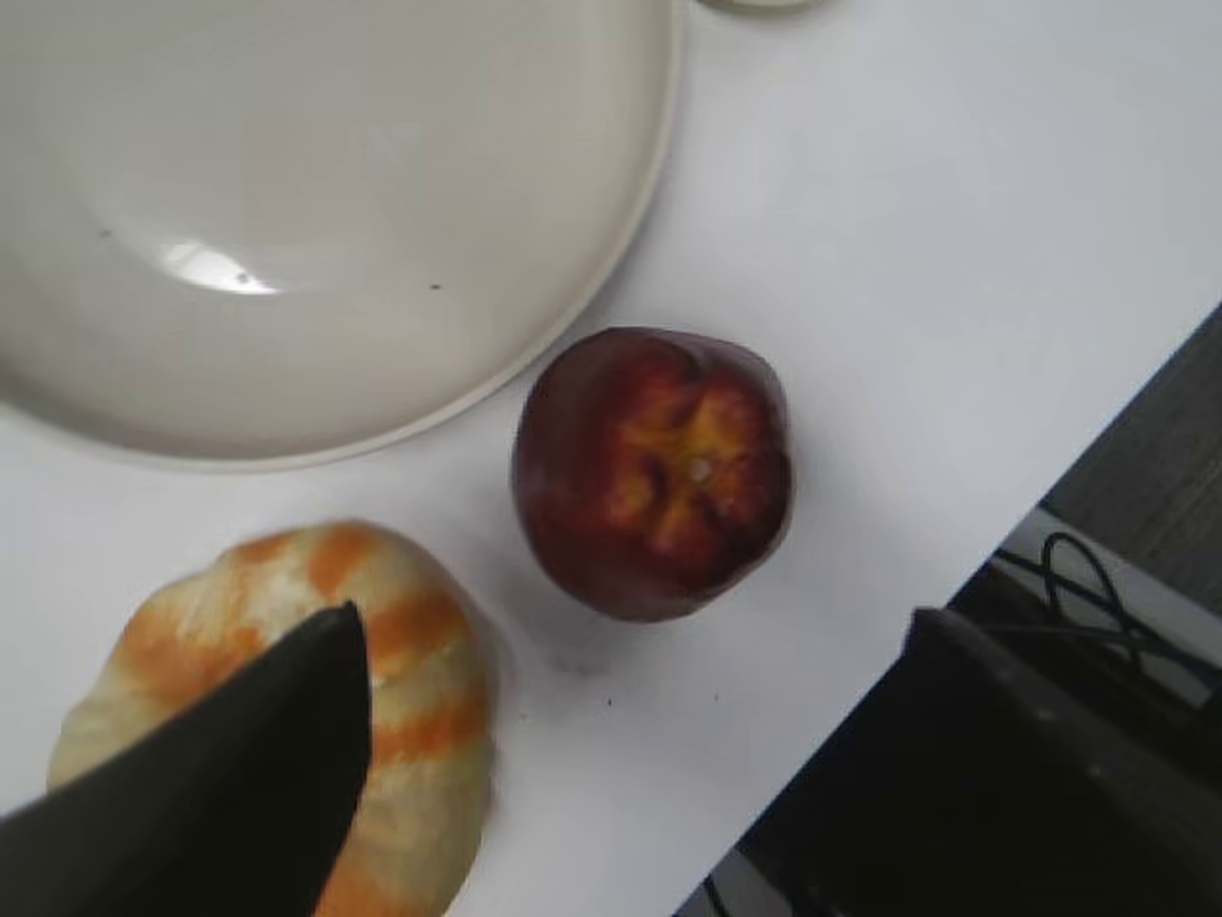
Input: Could you tell me whether the apple would fit into a gap 0.03 m wide? Answer yes or no.
Output: No
Input: Where along the depth axis is the apple, counting from the camera? (in m) Roughly is fine. Number only.
Output: 0.19
Input: Let me know the depth of the plate. (in m) Roughly is fine. Number only.
Output: 0.25
